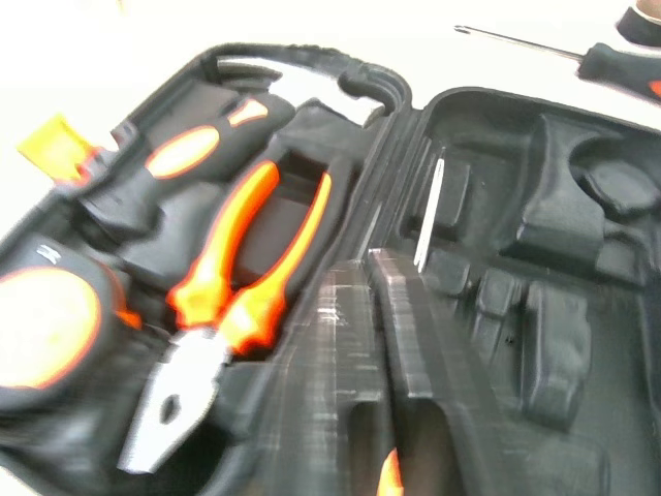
Query: Depth of the surface at (586,450) from the viewer?
A. 2.8 centimetres B. 4.8 centimetres C. 14.4 centimetres D. 8.3 centimetres
Result: C
Query: Does the camera see the surface at (278,221) at a greater distance than the surface at (578,427)?
A. Yes B. No
Result: A
Query: checking depth order, the surface at (477,215) or the surface at (634,397) nearer the camera?
A. the surface at (477,215) B. the surface at (634,397)
Result: B
Query: I want to know how far the surface at (211,241) is from the camera.
A. 10.2 centimetres B. 6.0 centimetres C. 29.6 centimetres D. 17.4 centimetres
Result: D
Query: Give the depth of the surface at (600,408) relative to the camera.
A. 21.7 centimetres B. 31.0 centimetres C. 15.1 centimetres D. 10.6 centimetres
Result: C
Query: If you stretched a string from the surface at (586,450) straight to the surface at (211,241), how long would it be?
A. 16.4 centimetres B. 36.0 centimetres C. 79.2 centimetres
Result: A
